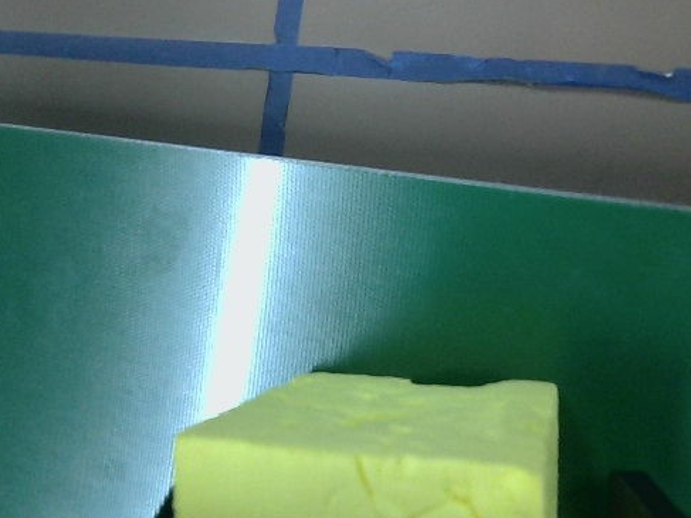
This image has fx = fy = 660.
[request] Where along the depth axis is pixel 453,78, counting from the camera, in millimeters? Format: JSON
[reply] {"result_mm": 222}
[request] Say the depth of pixel 159,121. Report lengths in millimeters. Format: JSON
[reply] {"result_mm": 263}
[request] Is pixel 37,234 nearer to the camera than pixel 267,257, or the other way round? Format: JSON
[reply] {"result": "pixel 267,257"}
[request] Please estimate how far pixel 37,234 lies from pixel 114,501. Report lengths in millimeters. Format: JSON
[reply] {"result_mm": 81}
[request] Pixel 114,501 or pixel 416,430, which one's closer? Format: JSON
[reply] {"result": "pixel 416,430"}
[request] Tell me the distance from the camera to pixel 606,124. Report lengths in millimeters. Format: JSON
[reply] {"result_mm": 206}
